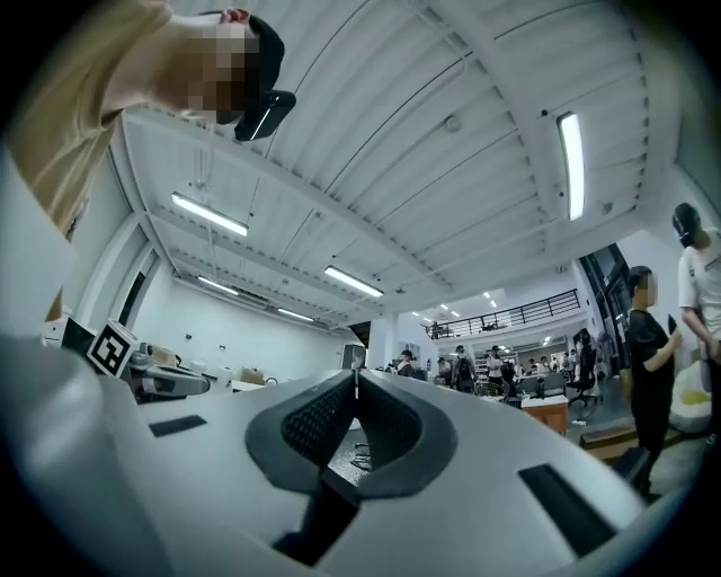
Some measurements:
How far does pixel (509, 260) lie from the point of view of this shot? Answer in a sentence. Seen from the camera, pixel (509, 260) lies at a depth of 2.13m.
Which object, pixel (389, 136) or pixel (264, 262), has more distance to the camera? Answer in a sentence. Of pixel (389, 136) and pixel (264, 262), the one with the larger depth is pixel (264, 262).
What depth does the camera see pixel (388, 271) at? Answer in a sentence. The camera's distance to pixel (388, 271) comes out to 2.80m.
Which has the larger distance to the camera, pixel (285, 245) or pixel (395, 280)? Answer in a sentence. Of pixel (285, 245) and pixel (395, 280), the more remote from the camera is pixel (395, 280).
